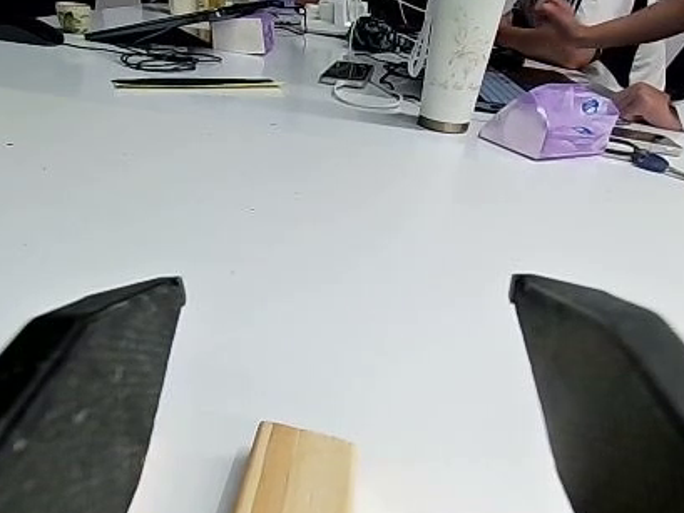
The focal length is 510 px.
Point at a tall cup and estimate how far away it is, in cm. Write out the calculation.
Pixel: (462, 40)
Opposite edges: (428, 32), (490, 52)
Apparent span = √((490 − 428)² + (52 − 32)²) = 65 px
Actual span ≈ 7.3 cm
Depth = focal length × actual span ÷ apparent span = 510 × 7.3 ÷ 65 = 57.3 cm
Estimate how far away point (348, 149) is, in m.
0.501
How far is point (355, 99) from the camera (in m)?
0.679
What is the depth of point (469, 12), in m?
0.547
